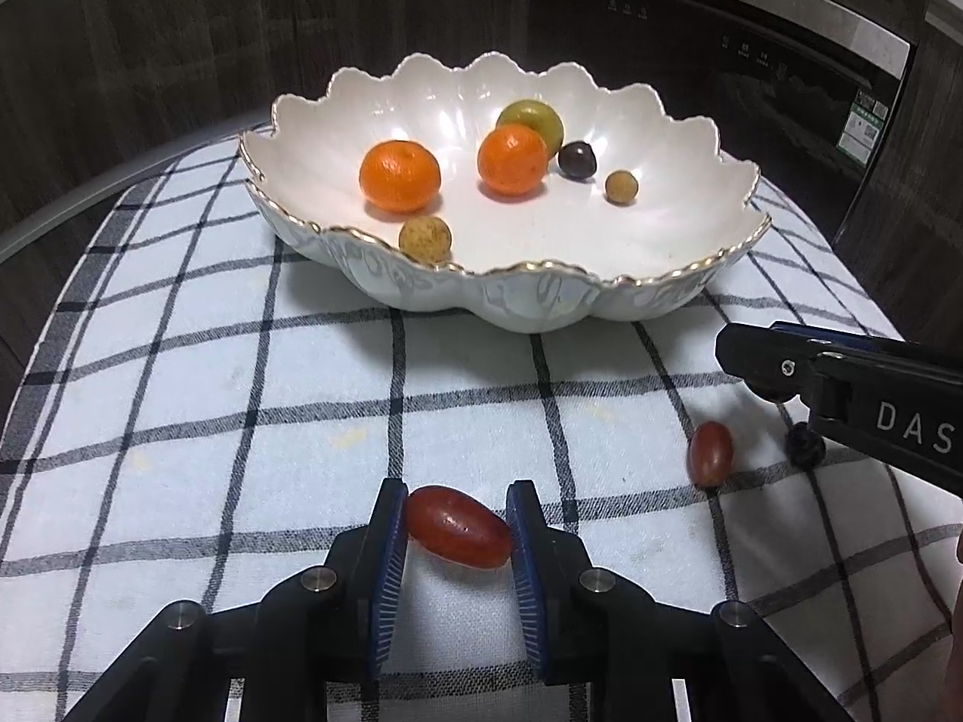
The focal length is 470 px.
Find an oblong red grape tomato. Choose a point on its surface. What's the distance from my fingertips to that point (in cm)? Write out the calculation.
Where the fingertips would meet: pixel (456, 497), depth ≈ 13.1 cm
Oblong red grape tomato: pixel (459, 536), depth ≈ 10.8 cm
Forward = object depth - fingertip depth = 10.8 - 13.1 = -2.3 cm
Right of the fingertips ≈ 0.1 cm
Down from the fingertips ≈ 0.4 cm
Distance = sqrt(forward^2 + right^2 + down^2) = sqrt((-2.3)^2 + 0.1^2 + 0.4^2) = 2.3 cm
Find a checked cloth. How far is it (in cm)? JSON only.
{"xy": [199, 429], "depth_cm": 17.0}
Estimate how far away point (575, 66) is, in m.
0.295
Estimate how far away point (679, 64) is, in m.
0.472
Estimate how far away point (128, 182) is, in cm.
47.8
